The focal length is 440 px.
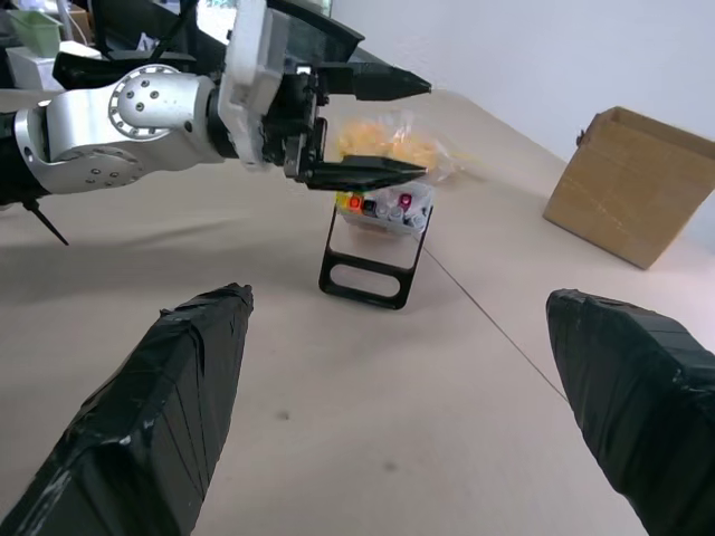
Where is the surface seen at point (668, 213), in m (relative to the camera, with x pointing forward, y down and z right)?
(0.443, -0.057, 0.324)

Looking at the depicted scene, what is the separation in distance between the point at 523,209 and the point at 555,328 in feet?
1.594

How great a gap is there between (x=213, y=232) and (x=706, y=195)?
1.547 ft

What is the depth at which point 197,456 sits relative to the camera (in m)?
0.070

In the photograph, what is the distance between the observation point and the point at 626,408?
0.071 metres

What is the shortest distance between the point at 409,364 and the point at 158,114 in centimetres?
24.2

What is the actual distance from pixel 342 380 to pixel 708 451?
0.263 metres

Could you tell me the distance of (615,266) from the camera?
0.482m

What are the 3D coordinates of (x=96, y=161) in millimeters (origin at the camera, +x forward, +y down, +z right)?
(282, -70, -166)

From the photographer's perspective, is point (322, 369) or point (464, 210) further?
point (464, 210)

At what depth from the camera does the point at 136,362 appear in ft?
0.213

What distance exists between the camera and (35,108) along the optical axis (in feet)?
0.932

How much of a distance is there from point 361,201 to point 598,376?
255 mm

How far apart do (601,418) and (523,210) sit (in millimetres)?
504

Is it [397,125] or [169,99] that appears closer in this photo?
[169,99]

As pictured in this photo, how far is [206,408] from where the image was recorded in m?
0.074

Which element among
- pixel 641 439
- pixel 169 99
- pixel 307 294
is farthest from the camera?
pixel 307 294

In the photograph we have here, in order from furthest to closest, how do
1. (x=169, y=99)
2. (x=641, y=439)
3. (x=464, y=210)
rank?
(x=464, y=210) > (x=169, y=99) > (x=641, y=439)

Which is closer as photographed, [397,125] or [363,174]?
[363,174]

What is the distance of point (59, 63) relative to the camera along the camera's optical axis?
0.306m

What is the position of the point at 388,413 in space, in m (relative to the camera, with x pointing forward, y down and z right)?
(0.293, 0.097, 0.024)

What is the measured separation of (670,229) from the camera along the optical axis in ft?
1.464

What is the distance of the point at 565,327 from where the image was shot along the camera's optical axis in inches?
3.63
